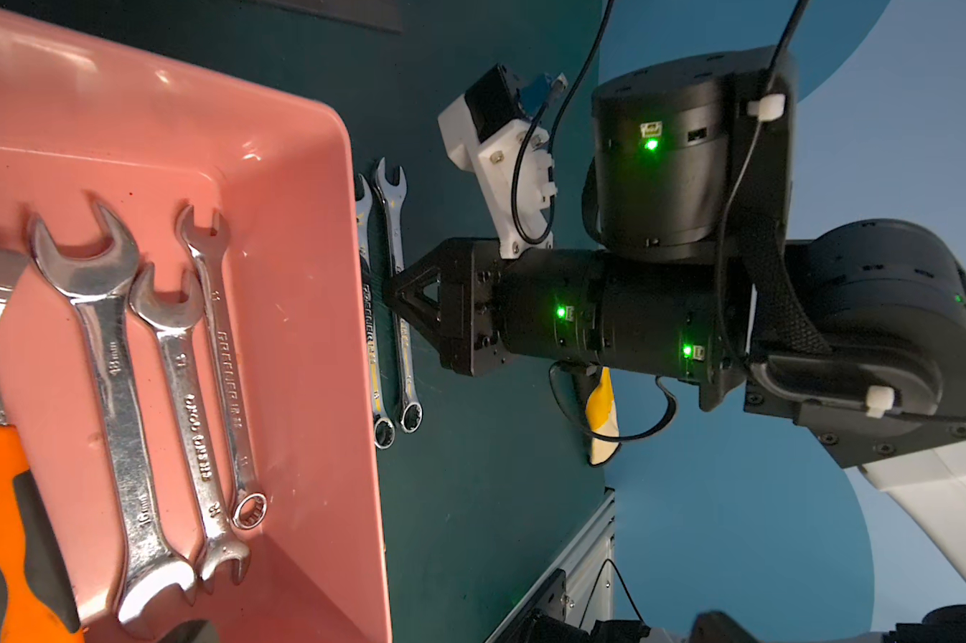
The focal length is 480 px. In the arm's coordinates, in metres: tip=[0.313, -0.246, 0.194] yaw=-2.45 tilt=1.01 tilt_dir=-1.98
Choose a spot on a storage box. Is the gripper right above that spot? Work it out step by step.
Storage box: pixel (224, 106)
Spot straight below the gripper: (105, 443)
Error right in the image ≈ 0.019 m
Error up in the image ≈ 0.117 m
Image right, in the arm's axes = (cos(yaw), sin(yaw)) = (cos(-2.45), sin(-2.45)) = (-0.770, -0.638)
Image up, in the arm's axes = (-sin(yaw), cos(yaw)) = (0.638, -0.770)
Move = error right · image right + error up · image up = 0.019 · (-0.770, -0.638) + 0.117 · (0.638, -0.770) = (0.060, -0.102) m
Goal = tip + move = (0.313, -0.246) + (0.060, -0.102) = (0.373, -0.348) m
Distance to move = √(0.060² + (-0.102)²) = 0.118 m
Lined up (within 0.02 m)? 0.118 ≥ 0.02, so no
